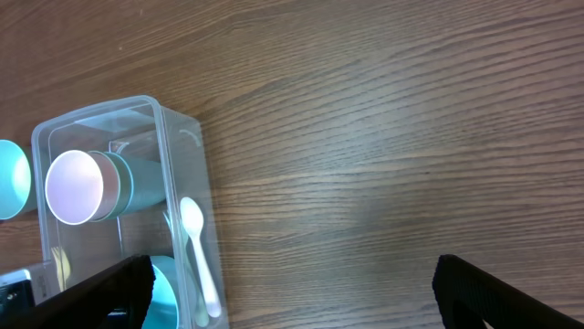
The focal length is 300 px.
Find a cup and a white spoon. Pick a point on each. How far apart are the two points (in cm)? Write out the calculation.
Cup: at (82, 184), depth ≈ 29.6 cm
White spoon: at (192, 214), depth ≈ 38.6 cm
Gap across the image ≈ 9.3 cm
Depth gap = 38.6 − 29.6 = 9.0 cm
Total distance = √(gap across the image² + depth gap²) = √(9.3² + 9.0²) = 12.9 cm
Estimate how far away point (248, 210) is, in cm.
38.1
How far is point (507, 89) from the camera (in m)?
0.304
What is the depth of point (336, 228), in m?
0.350
